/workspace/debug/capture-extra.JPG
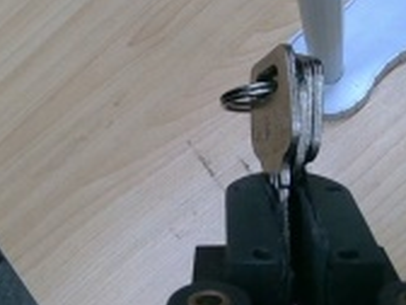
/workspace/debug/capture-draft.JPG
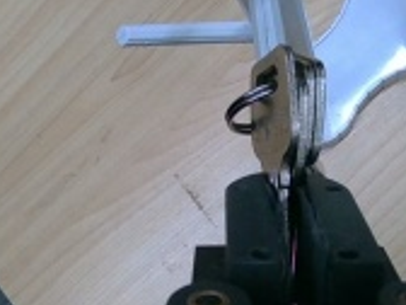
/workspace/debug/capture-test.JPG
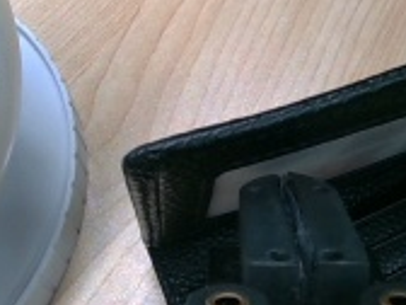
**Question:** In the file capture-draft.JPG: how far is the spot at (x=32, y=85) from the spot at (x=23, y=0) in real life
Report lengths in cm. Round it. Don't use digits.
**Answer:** Six centimetres.

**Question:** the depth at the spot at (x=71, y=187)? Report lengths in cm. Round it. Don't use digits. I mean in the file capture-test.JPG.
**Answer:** Seventeen centimetres.

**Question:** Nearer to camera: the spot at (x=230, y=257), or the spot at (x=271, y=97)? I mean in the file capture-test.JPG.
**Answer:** The spot at (x=230, y=257).

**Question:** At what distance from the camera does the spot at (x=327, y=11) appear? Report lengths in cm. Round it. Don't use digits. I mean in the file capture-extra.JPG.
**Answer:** Twenty-two centimetres.

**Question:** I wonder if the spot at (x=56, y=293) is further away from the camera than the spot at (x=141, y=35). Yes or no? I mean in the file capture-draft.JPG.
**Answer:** Yes.

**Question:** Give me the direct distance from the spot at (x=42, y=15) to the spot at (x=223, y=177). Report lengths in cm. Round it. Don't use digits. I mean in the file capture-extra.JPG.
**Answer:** Eighteen centimetres.

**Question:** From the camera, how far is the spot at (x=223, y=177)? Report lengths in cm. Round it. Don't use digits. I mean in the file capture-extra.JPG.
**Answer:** Thirty-four centimetres.

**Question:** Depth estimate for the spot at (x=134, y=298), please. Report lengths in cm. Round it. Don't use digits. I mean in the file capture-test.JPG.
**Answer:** Sixteen centimetres.

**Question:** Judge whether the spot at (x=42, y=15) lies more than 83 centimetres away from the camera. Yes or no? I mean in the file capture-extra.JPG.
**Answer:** No.

